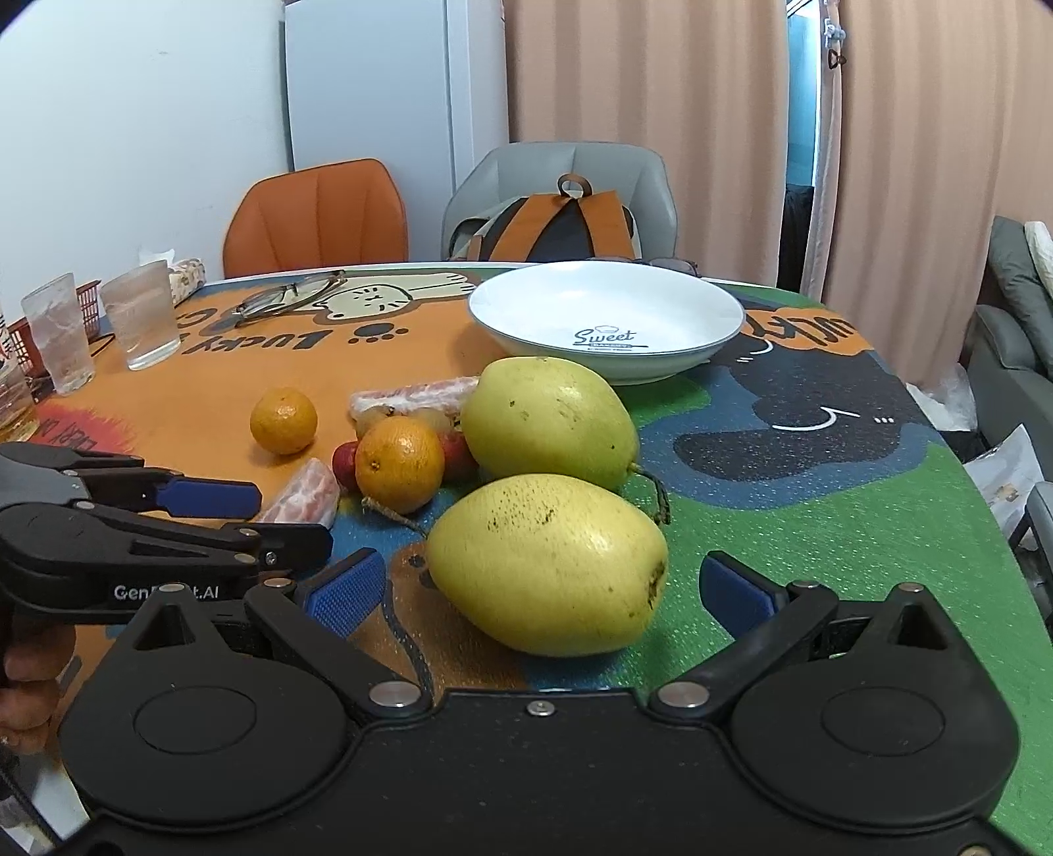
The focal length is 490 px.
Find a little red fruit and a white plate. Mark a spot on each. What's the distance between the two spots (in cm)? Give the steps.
Little red fruit: at (345, 453), depth: about 22.0 cm
White plate: at (630, 322), depth: about 38.1 cm
Gap across the image: about 19.5 cm
Depth gap = 38.1 - 22.0 = 16.1 cm
Total distance = sqrt(gap across the image^2 + depth gap^2) = sqrt(19.5^2 + 16.1^2) = 25.3 cm
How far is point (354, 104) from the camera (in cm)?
94.4
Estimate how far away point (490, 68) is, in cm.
105.3
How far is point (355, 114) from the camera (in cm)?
96.0
